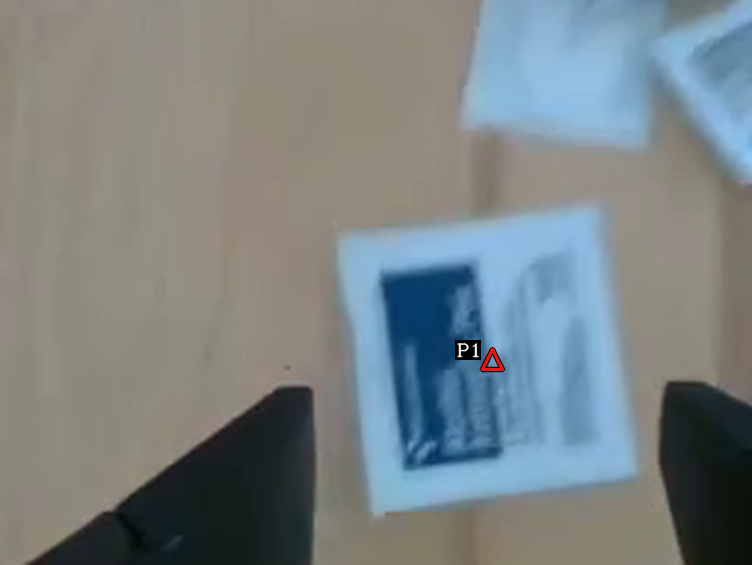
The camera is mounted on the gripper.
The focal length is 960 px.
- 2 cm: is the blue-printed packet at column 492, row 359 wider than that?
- yes
